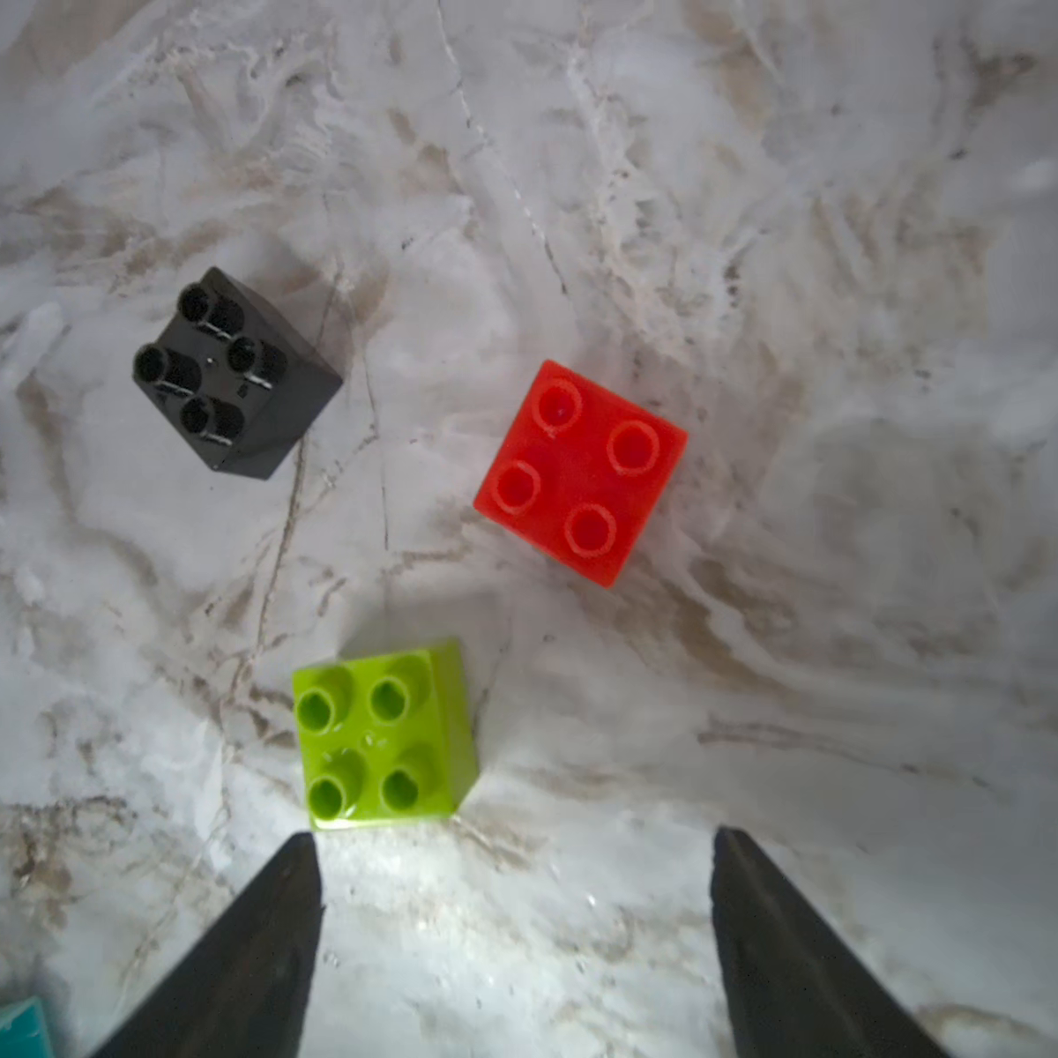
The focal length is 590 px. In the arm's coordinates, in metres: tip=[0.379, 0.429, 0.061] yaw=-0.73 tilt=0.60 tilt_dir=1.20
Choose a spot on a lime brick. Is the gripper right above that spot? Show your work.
Lime brick: pixel (383, 736)
Going straight down, the gripper lands at: (561, 787)
Error right in the picture ≈ -0.034 m
Error up in the picture ≈ 0.013 m
Picture right, in the arm's axes = (cos(yaw), sin(yaw)) = (cos(-0.73), sin(-0.73)) = (0.745, -0.667)
Picture up, in the arm's axes = (-sin(yaw), cos(yaw)) = (0.667, 0.745)
Move = error right * picture right + error up * picture up = -0.034 * (0.745, -0.667) + 0.013 * (0.667, 0.745) = (-0.017, 0.032) m
New position = tip + move = (0.379, 0.429) + (-0.017, 0.032) = (0.362, 0.461) m
Length of the move = sqrt((-0.017)^2 + 0.032^2) = 0.036 m
Lined up (within 0.02 m)? 0.036 >= 0.02, so no
